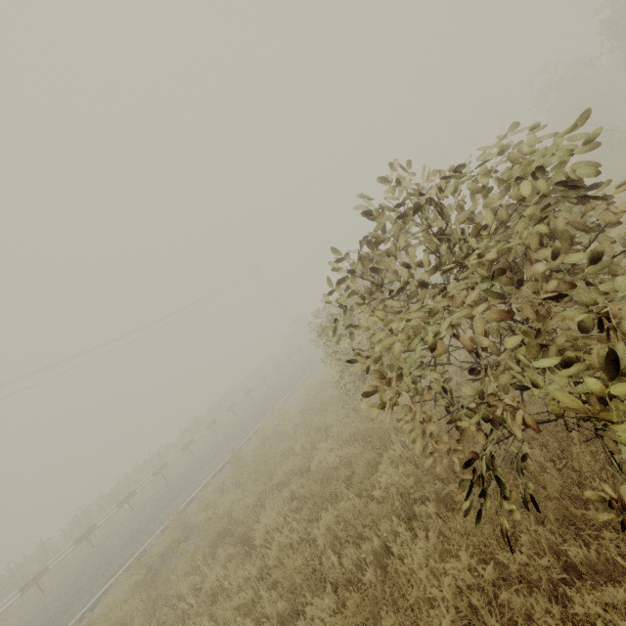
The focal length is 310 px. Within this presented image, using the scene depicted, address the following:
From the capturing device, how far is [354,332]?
3.33m

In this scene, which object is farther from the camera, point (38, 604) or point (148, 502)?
point (148, 502)

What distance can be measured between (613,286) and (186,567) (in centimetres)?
817

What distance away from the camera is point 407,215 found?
119 inches

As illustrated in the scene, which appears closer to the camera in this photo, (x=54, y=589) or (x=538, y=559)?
(x=538, y=559)

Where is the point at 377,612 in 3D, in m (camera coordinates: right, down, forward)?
(0.65, 3.03, 3.16)

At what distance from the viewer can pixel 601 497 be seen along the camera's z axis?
2.36m

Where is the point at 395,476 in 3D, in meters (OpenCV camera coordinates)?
(1.19, 2.35, 4.49)

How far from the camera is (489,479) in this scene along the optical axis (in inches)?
97.9

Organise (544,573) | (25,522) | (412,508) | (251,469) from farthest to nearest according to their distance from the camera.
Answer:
(25,522), (251,469), (412,508), (544,573)

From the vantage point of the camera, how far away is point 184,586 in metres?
5.97

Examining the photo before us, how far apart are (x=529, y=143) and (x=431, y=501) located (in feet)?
13.9

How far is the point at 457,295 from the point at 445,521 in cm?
328

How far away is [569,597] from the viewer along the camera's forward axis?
2.41 m

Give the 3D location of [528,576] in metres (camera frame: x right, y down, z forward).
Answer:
(1.90, 2.32, 2.76)

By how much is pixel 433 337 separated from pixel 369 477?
168 inches

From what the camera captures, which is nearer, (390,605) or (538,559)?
(538,559)

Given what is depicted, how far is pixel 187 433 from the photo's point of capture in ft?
72.5

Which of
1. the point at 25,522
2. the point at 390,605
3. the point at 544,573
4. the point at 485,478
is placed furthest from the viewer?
the point at 25,522

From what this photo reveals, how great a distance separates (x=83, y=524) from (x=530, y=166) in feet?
75.0

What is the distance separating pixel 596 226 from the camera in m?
3.18

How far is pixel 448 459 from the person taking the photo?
13.5ft
